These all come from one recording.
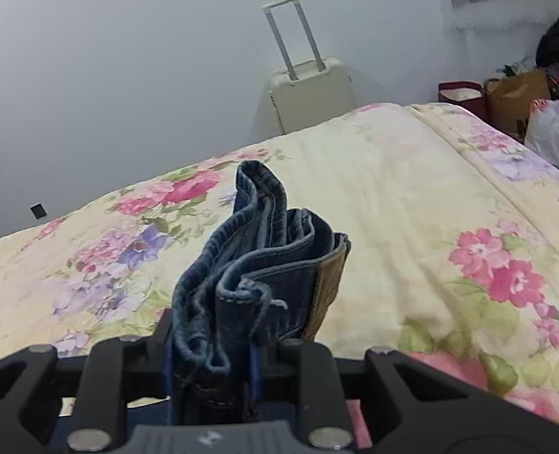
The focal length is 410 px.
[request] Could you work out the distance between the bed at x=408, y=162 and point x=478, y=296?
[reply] About 1.1ft
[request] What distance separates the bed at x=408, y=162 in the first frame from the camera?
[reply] About 2.1ft
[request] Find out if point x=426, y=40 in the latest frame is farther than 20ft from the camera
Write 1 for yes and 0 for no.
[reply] 0
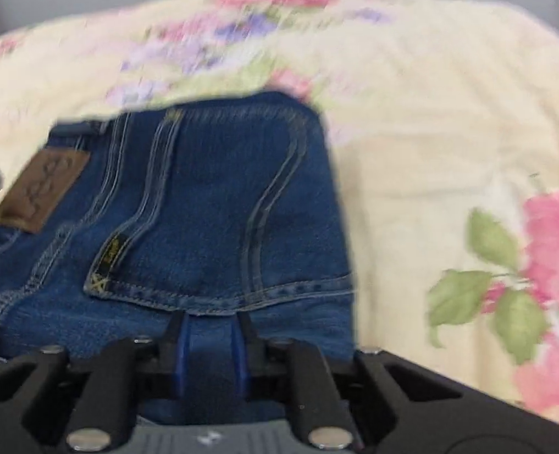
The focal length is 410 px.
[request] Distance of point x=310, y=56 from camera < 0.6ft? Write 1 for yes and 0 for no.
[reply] 0
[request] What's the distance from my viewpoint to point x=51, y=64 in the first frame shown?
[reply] About 5.7ft
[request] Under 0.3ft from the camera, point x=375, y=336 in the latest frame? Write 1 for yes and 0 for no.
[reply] 0
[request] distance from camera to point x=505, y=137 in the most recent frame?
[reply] About 1.0ft
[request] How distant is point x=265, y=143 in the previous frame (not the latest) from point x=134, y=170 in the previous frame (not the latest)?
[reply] About 4.4ft
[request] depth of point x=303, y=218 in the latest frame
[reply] About 0.7ft
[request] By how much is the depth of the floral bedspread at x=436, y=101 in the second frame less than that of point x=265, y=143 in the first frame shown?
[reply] 2.0ft
